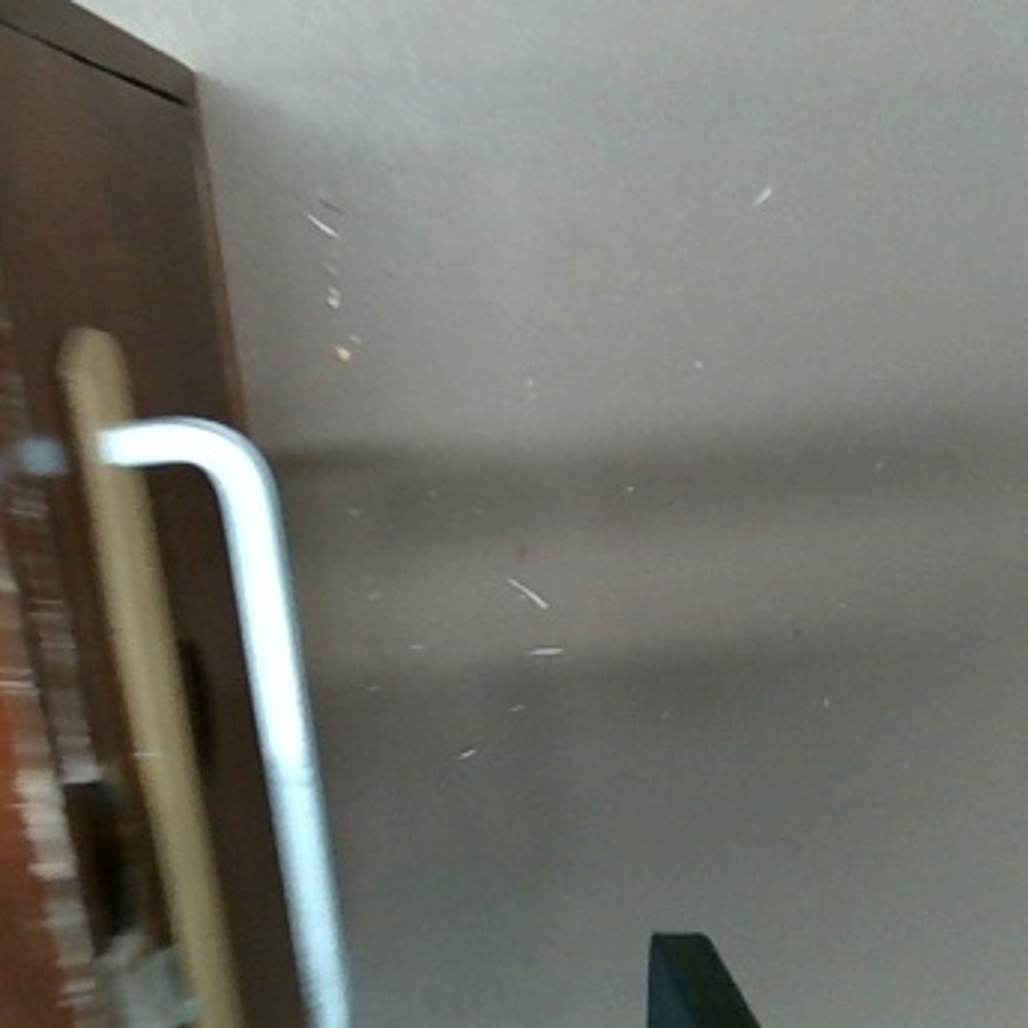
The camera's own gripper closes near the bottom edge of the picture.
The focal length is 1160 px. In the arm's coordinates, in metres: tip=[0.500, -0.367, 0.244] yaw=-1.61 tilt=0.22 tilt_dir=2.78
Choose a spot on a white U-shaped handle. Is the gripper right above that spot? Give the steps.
White U-shaped handle: pixel (273, 709)
Going straight down, the gripper lands at: (402, 511)
Gap right in the picture ≈ -0.019 m
Gap up in the picture ≈ 0.000 m
Picture right, in the arm's axes = (cos(yaw), sin(yaw)) = (cos(-1.61), sin(-1.61)) = (-0.039, -0.999)
Picture up, in the arm's axes = (-sin(yaw), cos(yaw)) = (0.999, -0.039)
Move = gap right × picture right + gap up × picture up = -0.019 × (-0.039, -0.999) + 0.000 × (0.999, -0.039) = (0.001, 0.019) m
New position = tip + move = (0.500, -0.367) + (0.001, 0.019) = (0.501, -0.348) m
Length of the move = √(0.001² + 0.019²) = 0.019 m
Lined up (within 0.02 m)? 0.019 < 0.02, so yes
